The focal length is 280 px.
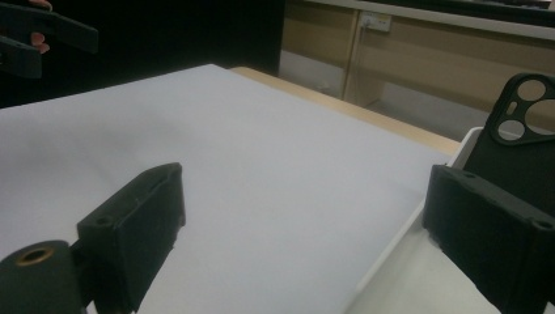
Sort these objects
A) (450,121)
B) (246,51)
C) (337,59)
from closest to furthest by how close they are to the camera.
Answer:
(246,51) → (337,59) → (450,121)

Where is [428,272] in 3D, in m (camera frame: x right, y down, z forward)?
(0.126, 0.095, 0.235)

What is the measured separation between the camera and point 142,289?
0.228ft

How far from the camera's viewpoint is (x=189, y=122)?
42.9 cm

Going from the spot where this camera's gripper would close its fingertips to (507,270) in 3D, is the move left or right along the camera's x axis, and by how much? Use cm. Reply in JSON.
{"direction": "right", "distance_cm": 4.5}

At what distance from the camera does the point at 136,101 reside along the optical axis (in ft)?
1.562

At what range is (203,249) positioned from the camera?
245mm

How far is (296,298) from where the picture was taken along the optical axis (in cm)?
21.2

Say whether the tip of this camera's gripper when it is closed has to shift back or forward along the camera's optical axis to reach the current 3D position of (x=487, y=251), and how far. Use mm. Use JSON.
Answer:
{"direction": "back", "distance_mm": 40}

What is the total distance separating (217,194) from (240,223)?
48 mm

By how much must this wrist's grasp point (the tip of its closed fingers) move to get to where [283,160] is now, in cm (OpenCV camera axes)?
(-0.1, -0.6, 25.0)

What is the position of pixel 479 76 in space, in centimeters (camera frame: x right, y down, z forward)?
(98.8, -40.1, 137.5)

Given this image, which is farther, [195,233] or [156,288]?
[195,233]

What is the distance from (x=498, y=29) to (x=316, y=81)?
56.24 inches

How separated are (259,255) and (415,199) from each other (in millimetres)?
186

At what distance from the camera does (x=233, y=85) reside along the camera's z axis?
562 mm

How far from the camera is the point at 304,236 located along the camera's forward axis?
0.263 meters

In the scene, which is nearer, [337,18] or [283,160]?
[283,160]

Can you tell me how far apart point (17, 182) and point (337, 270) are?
335 millimetres

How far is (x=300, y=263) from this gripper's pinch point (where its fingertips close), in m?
0.149

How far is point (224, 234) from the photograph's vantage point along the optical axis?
25.9 centimetres

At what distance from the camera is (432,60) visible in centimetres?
147.9

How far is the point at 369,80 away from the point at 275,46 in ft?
2.343

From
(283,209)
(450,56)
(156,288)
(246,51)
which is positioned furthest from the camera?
(246,51)

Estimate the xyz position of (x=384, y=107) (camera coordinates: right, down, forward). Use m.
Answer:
(0.812, -0.385, 2.151)

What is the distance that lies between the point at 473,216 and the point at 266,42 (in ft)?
5.212

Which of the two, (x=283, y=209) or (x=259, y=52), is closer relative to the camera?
(x=283, y=209)
